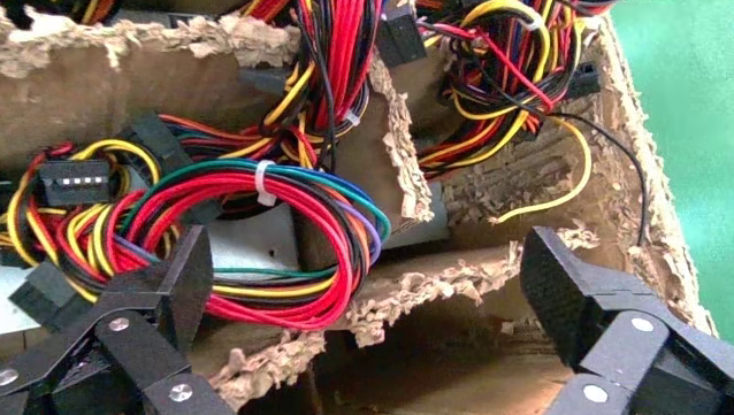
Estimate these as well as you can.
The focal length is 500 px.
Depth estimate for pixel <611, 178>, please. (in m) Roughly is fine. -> Roughly 0.23 m
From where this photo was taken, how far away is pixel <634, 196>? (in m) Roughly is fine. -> Roughly 0.23 m
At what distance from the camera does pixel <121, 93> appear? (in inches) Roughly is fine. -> Roughly 7 in
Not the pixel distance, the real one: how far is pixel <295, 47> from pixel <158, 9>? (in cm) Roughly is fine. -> Roughly 11 cm
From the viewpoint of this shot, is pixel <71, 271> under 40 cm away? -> Yes
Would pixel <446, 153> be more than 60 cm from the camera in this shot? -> No
